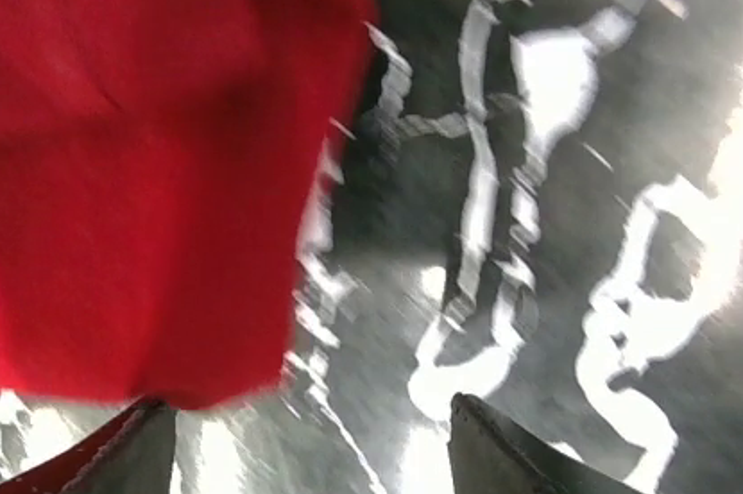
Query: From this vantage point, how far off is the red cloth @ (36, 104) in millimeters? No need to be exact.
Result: 107
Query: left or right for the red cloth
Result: left
